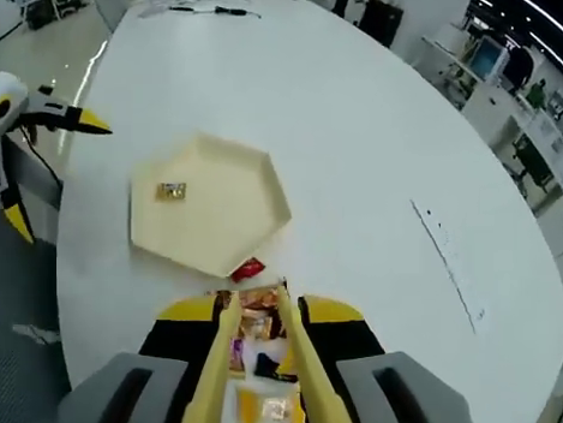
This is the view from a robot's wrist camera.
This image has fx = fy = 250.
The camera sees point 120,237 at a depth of 28.4 cm.
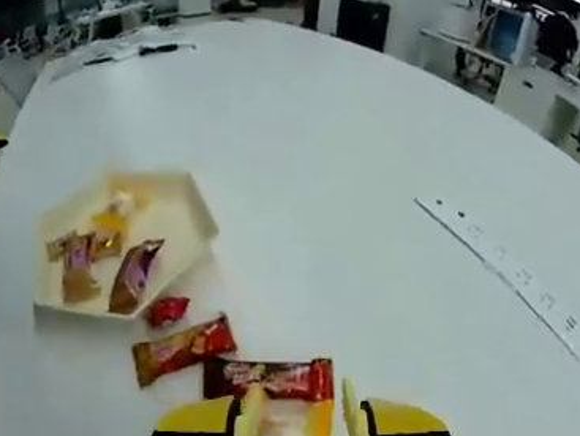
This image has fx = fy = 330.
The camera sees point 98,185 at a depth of 36.5 cm.
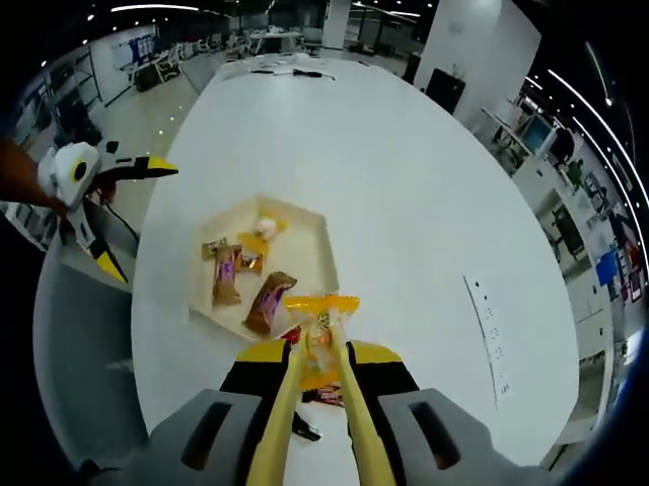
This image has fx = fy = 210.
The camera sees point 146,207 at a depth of 32.4 cm.
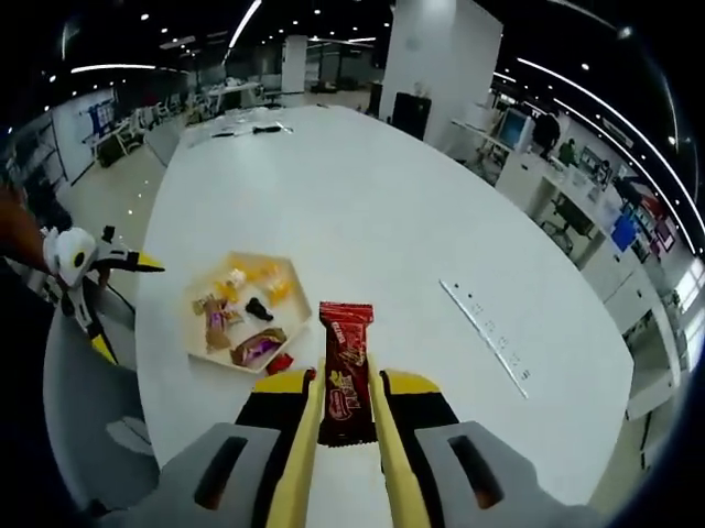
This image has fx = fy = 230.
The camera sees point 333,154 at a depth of 76.6 cm.
